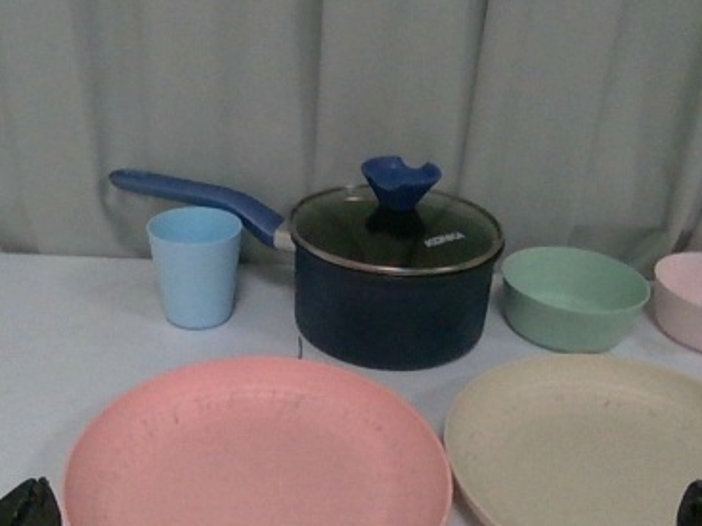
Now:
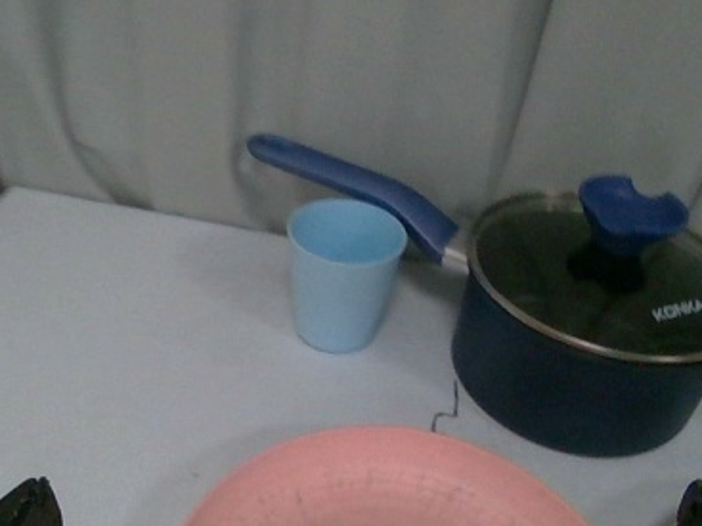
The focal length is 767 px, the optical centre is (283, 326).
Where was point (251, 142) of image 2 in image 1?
[112, 175]
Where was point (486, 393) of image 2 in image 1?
[322, 336]
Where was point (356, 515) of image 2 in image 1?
[224, 426]
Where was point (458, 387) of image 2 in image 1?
[301, 340]
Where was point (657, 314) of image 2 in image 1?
[428, 242]
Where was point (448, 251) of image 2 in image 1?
[277, 233]
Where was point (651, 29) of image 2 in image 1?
[394, 49]
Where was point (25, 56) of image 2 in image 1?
out of view
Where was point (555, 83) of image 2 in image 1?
[336, 97]
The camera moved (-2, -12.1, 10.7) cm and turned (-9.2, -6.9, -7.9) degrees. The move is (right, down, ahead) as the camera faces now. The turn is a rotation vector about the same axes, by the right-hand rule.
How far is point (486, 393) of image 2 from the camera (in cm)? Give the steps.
Match in image 1: (322, 336)
Lens distortion: small
With the camera's turn undone = (322, 336) rotated by (9.2, 6.9, 7.9) degrees = (423, 223)
Parallax in y = 223 - 393 = -170 px
Pixels from centre = 223 - 326 = -103 px
Depth = (focal length * move down - pixels from centre * move ahead) / parallax = (767 * (-12.1) - (-103) * 10.7) / (-170) = (-9280.7 - (-1102.1)) / (-170) = -8178.6 / (-170) = 48.1 cm
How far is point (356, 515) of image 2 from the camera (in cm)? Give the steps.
Match in image 1: (224, 426)
Lens distortion: small
With the camera's turn undone = (224, 426) rotated by (9.2, 6.9, 7.9) degrees = (312, 300)
Parallax in y = 300 - 515 = -215 px
Pixels from centre = 300 - 326 = -26 px
Depth = (focal length * move down - pixels from centre * move ahead) / parallax = (767 * (-12.1) - (-26) * 10.7) / (-215) = (-9280.7 - (-278.2)) / (-215) = -9002.5 / (-215) = 41.9 cm
